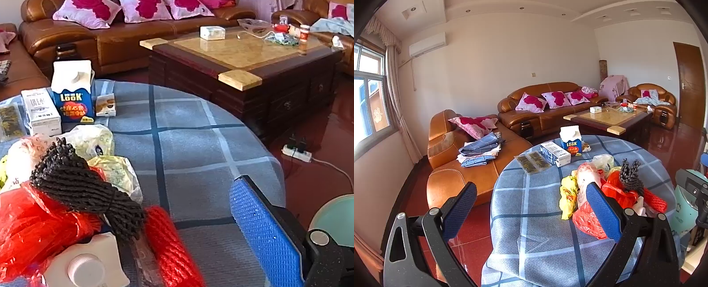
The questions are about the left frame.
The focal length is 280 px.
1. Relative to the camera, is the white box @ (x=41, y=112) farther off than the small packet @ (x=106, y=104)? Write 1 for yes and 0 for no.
0
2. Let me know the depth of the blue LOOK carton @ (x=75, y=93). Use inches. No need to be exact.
About 18 in from the camera.
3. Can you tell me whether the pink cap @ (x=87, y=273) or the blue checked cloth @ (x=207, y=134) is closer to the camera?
Closer: the pink cap
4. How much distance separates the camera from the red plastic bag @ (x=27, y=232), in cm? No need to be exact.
Around 20 cm.
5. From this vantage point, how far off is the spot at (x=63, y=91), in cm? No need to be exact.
The spot at (x=63, y=91) sits about 46 cm away.
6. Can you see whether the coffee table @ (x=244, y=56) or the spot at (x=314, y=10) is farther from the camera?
I think the spot at (x=314, y=10).
